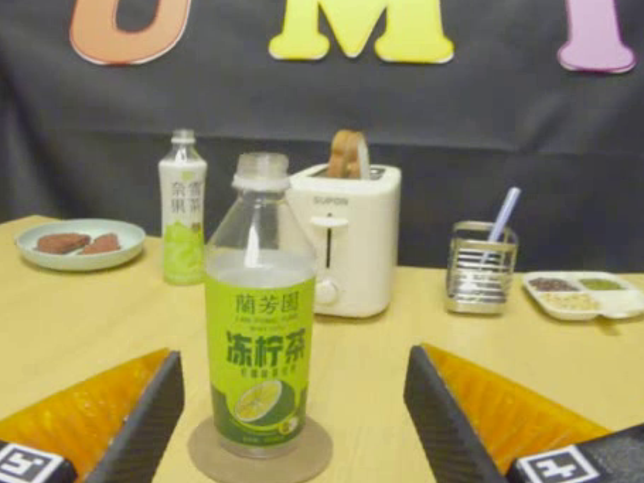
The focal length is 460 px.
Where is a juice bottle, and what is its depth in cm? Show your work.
Position in the image: (261, 308)
Edges: (207, 305), (312, 305)
Apparent size = 312 − 207 = 105 px
True size ≈ 5.3 cm
Depth = focal length × true size ÷ apparent size = 460 × 5.3 ÷ 105 = 23.2 cm
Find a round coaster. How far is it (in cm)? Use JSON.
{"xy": [261, 456], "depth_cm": 21.8}
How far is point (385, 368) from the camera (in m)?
0.34
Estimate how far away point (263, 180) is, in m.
0.24
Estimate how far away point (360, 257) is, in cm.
43.7
